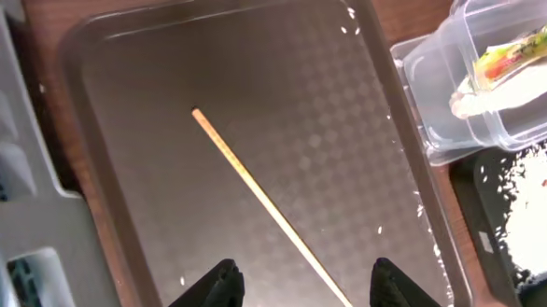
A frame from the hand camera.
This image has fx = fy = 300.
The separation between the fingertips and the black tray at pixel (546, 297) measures 37.2cm.
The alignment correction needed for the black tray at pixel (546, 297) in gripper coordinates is 26.9cm right and 19.9cm down.
